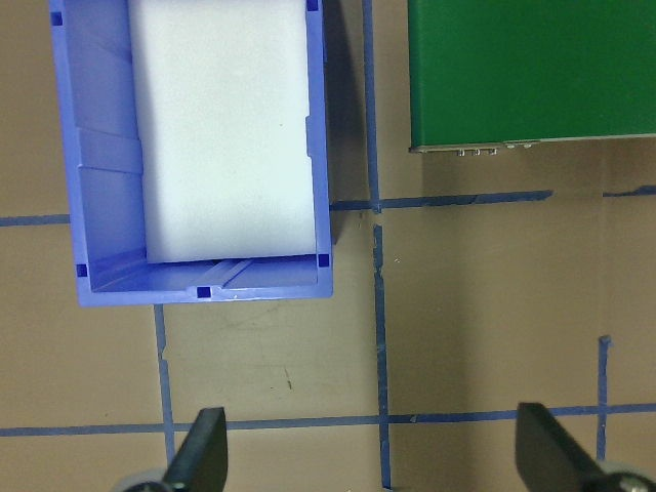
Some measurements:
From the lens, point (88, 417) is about 21.1 inches away.
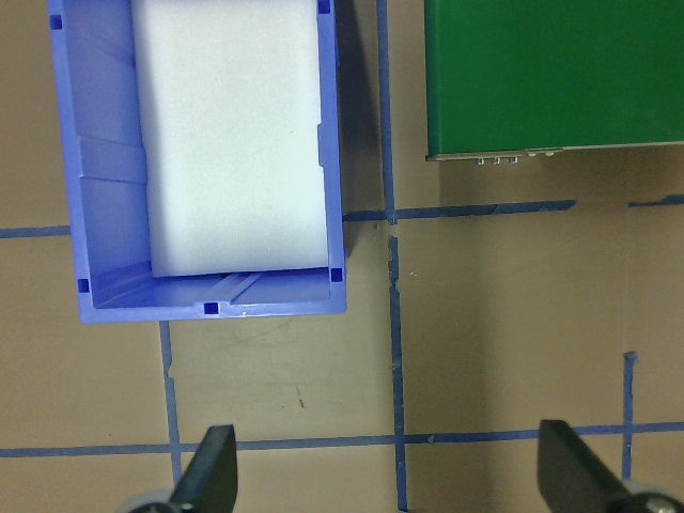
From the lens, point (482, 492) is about 20.9 inches away.
